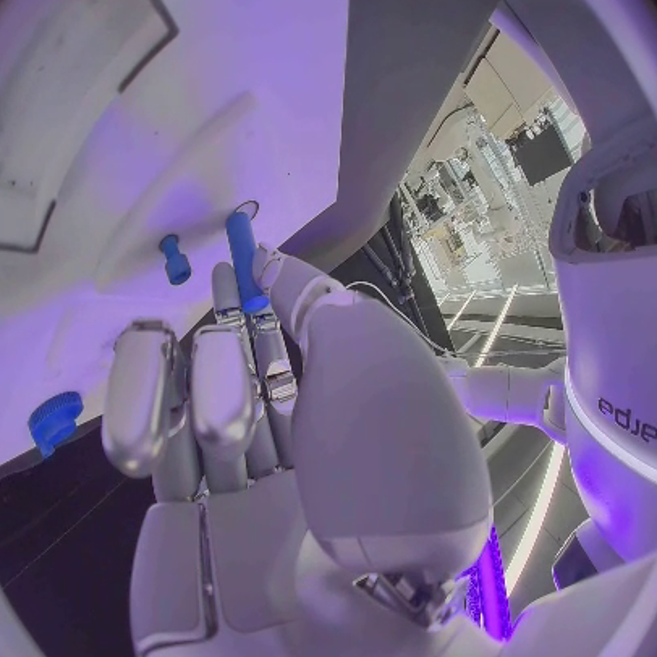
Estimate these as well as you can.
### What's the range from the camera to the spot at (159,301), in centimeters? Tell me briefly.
Measured from the camera, the spot at (159,301) is 13.5 centimeters away.

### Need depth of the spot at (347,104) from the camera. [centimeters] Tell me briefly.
The z-distance from the camera to the spot at (347,104) is 11.1 centimeters.

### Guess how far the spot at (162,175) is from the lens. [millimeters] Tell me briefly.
In camera coordinates, the spot at (162,175) has a depth of 67 millimeters.

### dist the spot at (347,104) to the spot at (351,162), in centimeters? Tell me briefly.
Measured point to point, the spot at (347,104) and the spot at (351,162) are 7.2 centimeters apart.

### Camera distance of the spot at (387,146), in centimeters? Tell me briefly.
In camera coordinates, the spot at (387,146) has a depth of 19.7 centimeters.

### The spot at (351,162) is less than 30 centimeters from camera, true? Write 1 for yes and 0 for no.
1

